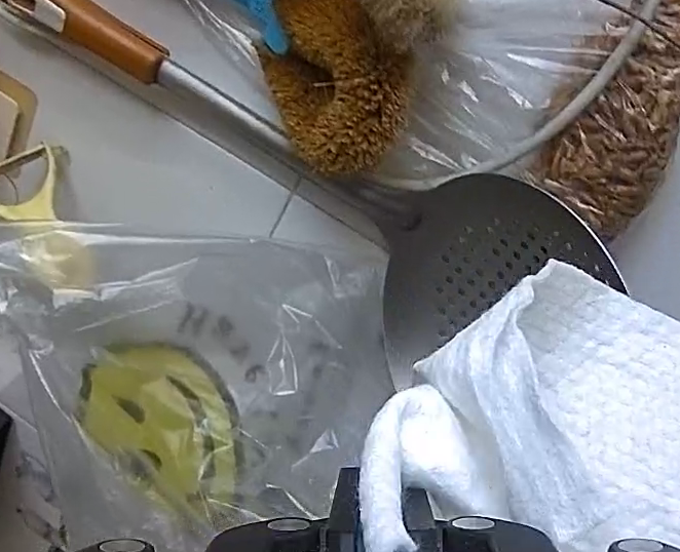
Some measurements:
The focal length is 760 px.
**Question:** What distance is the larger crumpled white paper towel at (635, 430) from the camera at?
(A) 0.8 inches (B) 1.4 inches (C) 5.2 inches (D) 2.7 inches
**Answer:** C

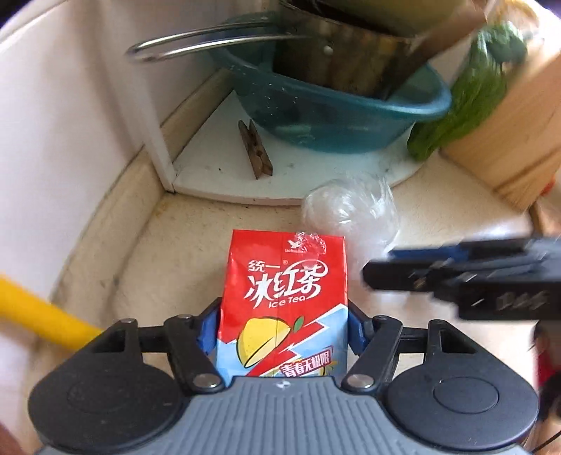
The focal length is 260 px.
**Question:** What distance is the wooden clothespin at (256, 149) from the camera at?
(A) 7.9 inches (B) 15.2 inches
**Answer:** A

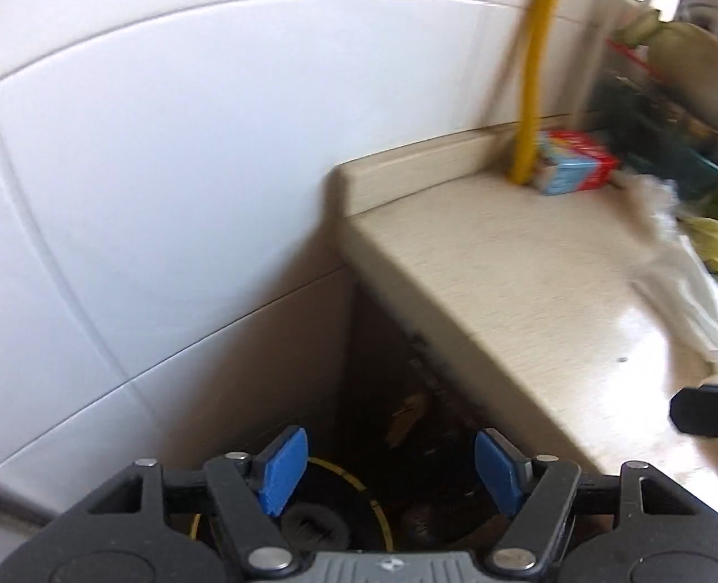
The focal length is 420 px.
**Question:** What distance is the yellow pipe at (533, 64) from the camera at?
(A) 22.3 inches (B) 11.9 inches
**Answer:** B

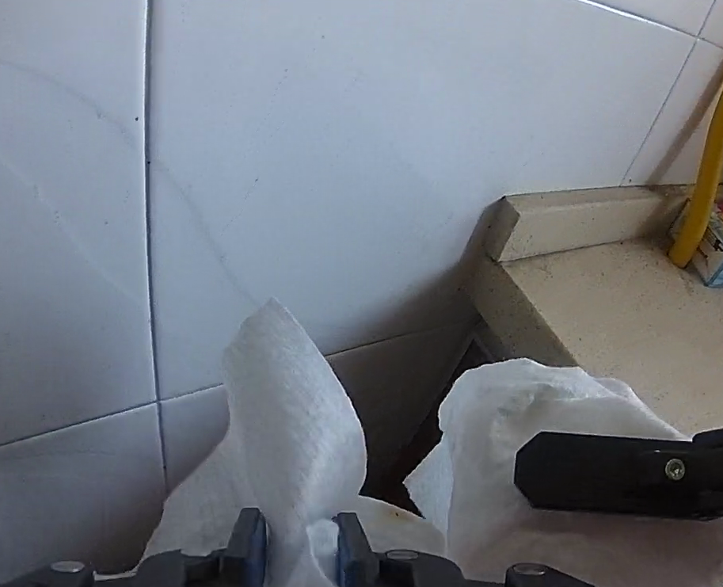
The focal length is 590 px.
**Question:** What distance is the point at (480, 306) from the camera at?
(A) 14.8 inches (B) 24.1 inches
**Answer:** A

